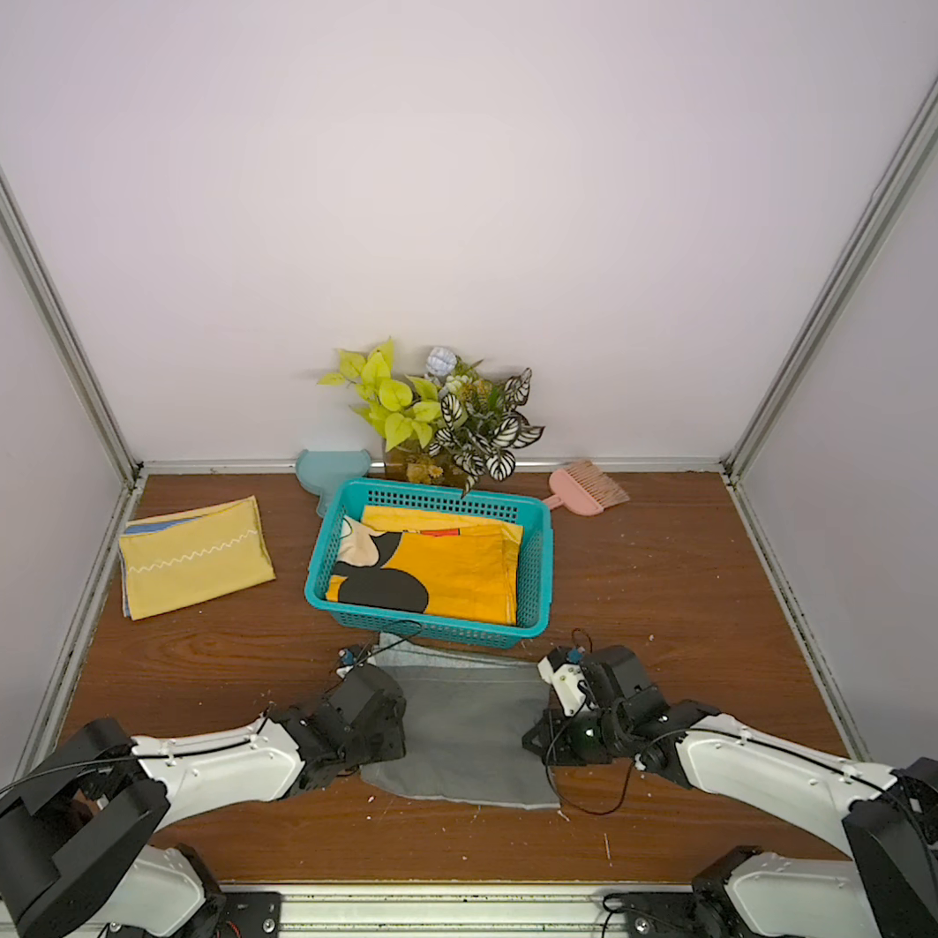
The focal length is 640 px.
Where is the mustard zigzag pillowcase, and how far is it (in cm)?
(216, 549), 110.0 cm
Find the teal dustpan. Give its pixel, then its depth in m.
(322, 472), 1.222 m
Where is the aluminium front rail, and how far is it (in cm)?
(572, 926), 76.4 cm
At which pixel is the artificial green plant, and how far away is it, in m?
(453, 423), 0.943 m
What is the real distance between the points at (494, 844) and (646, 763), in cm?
26.7
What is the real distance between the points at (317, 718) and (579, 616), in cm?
51.4
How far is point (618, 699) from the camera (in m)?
0.692
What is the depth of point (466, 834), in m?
0.816
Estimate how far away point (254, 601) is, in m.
1.056
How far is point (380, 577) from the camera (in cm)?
102.3
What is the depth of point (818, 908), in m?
0.538
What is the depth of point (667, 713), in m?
0.673
